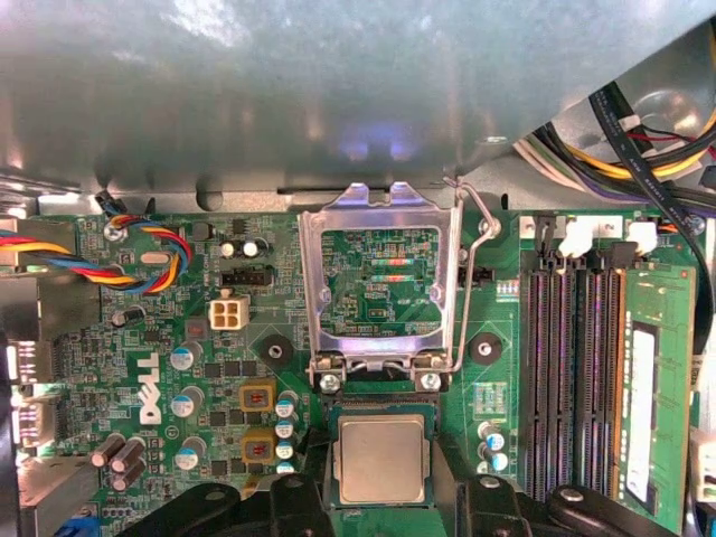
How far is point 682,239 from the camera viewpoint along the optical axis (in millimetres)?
159

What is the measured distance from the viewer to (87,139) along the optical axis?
0.277ft

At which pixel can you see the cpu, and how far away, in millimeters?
(383, 459), 151 millimeters

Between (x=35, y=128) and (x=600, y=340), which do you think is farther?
(x=600, y=340)

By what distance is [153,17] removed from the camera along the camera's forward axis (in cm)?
4.0

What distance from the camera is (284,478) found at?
0.372 feet

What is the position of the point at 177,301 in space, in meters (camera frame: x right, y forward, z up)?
(-0.065, 0.159, -0.010)

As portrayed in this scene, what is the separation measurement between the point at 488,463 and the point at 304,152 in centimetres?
13.0

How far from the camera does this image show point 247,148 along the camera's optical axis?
9.5 cm

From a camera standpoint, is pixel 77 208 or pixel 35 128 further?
pixel 77 208

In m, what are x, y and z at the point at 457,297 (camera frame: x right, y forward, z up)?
(0.035, 0.159, -0.008)

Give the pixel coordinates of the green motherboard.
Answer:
(169, 324)

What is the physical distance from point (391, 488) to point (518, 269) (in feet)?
0.295

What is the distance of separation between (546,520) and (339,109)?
0.098 m

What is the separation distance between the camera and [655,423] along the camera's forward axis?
0.135 m

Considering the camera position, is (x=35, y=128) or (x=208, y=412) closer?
(x=35, y=128)

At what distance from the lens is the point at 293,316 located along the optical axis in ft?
0.525

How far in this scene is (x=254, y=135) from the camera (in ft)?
0.274

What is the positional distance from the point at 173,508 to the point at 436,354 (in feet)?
0.308
